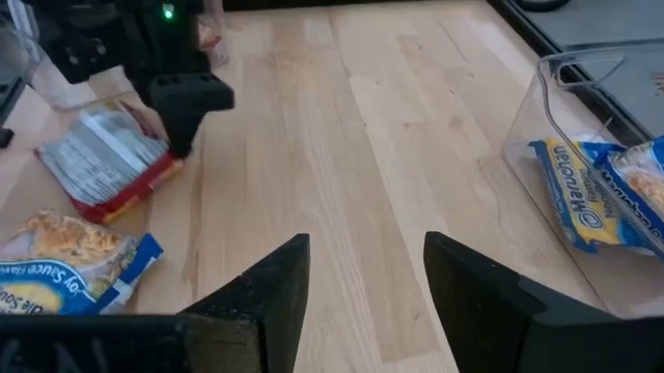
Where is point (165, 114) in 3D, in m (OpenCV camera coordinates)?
(-0.115, -0.050, 0.229)

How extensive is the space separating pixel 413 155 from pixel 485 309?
0.312 m

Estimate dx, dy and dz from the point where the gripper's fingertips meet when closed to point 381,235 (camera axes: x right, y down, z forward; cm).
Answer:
(3.3, 2.6, 20.3)

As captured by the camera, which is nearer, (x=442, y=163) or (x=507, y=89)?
(x=442, y=163)

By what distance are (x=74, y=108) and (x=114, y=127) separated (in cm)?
12.6

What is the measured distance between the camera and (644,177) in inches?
10.95

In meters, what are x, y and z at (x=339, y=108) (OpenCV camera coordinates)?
(0.007, -0.099, 0.415)

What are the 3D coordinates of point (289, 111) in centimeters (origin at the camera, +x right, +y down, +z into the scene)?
(-5.4, -9.4, 40.9)

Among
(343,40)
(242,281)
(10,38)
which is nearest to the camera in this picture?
(242,281)

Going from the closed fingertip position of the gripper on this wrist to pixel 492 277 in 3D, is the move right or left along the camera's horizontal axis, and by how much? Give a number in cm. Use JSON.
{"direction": "right", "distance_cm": 2.4}

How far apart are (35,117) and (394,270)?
1.452 ft

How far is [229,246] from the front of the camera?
301 millimetres

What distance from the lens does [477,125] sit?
0.405 m

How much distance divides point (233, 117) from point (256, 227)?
6.16 inches

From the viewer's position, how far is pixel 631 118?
388mm

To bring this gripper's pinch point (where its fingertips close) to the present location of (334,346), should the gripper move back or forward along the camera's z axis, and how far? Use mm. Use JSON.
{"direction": "forward", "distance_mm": 146}

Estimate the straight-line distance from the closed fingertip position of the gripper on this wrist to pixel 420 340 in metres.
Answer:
0.189

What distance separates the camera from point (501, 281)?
0.232ft

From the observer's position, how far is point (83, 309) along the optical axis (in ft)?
0.754

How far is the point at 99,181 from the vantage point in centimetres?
30.4

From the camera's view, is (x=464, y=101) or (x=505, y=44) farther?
(x=505, y=44)

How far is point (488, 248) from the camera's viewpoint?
1.011 ft

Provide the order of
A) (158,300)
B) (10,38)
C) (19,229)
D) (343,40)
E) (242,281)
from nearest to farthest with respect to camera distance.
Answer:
(242,281)
(158,300)
(19,229)
(10,38)
(343,40)

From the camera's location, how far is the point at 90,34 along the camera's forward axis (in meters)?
0.235

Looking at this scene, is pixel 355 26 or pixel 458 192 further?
pixel 355 26

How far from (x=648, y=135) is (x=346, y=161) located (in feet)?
1.115

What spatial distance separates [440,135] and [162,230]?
12.30 inches
